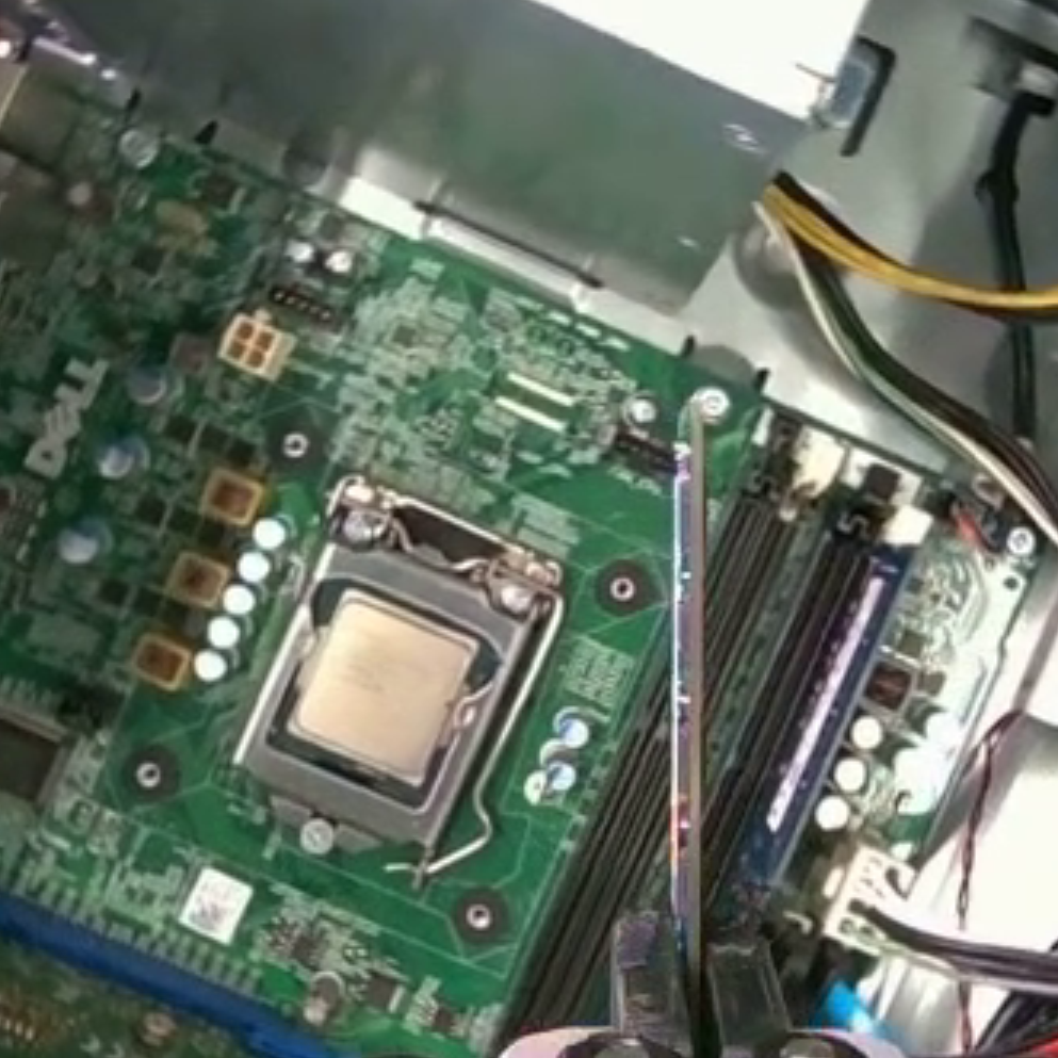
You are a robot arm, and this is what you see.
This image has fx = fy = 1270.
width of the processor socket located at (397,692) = 49 mm.
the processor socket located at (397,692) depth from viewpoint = 261 mm.
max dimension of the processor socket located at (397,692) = 71 mm.
